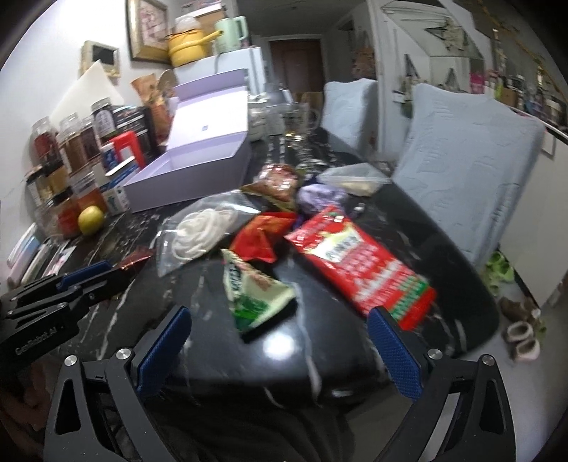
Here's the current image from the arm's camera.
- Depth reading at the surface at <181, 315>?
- 9.6 cm
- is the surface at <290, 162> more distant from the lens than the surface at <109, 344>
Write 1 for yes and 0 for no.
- 1
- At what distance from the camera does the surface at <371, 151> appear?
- 189.1 cm
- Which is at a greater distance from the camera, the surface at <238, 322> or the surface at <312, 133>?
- The surface at <312, 133>
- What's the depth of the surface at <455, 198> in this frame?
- 37.1 cm
